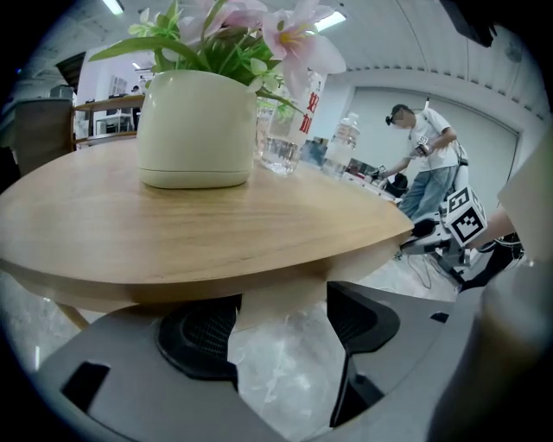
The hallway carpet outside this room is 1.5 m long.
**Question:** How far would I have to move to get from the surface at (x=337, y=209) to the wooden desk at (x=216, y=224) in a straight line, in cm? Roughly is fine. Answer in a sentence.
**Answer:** The straight-line distance between the surface at (x=337, y=209) and the wooden desk at (x=216, y=224) is 11 cm.

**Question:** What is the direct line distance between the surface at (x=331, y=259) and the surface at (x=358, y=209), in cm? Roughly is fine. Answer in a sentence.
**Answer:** From the surface at (x=331, y=259) to the surface at (x=358, y=209) it is 12 cm.

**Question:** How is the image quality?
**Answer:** Bright, slightly soft, with fisheye distortion

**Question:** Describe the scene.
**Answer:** A round-edged wooden table holds a pale pot of pink and white flowers, with a clear cup and a bottle behind it. In the background, a person in a white T-shirt, jeans and a dark cap stands near some equipment in a bright indoor space. Dark gripper jaws are visible at the bottom of the view.

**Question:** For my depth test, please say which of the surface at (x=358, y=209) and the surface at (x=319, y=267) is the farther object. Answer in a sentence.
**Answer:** For the surface at (x=358, y=209) versus the surface at (x=319, y=267), the deeper object is the surface at (x=358, y=209).

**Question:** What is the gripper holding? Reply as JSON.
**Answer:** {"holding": null}

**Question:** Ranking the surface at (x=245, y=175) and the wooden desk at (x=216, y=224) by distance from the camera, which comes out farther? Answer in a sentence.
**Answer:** Of the surface at (x=245, y=175) and the wooden desk at (x=216, y=224), the camera is farther from the surface at (x=245, y=175).

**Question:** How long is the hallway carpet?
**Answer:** The hallway carpet is 1.5 m long.

